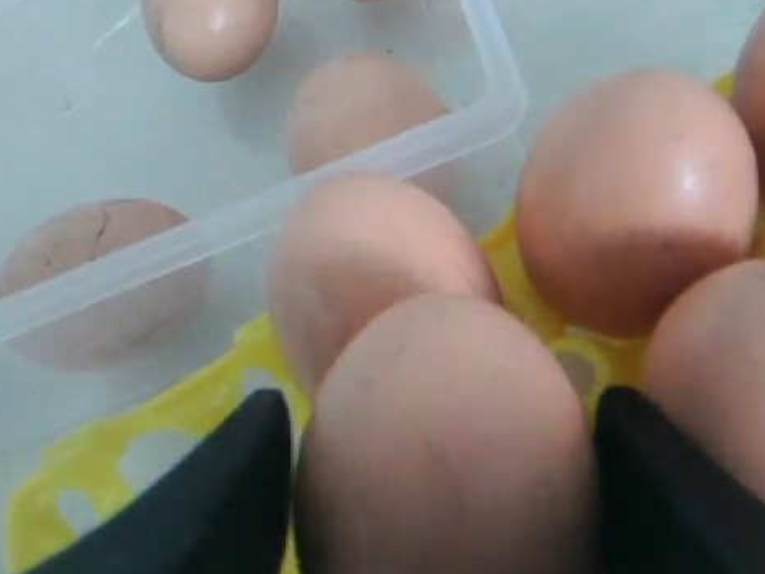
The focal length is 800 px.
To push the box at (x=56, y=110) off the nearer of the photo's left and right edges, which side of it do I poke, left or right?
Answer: Right.
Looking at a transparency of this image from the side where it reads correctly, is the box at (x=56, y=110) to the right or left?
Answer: Left.
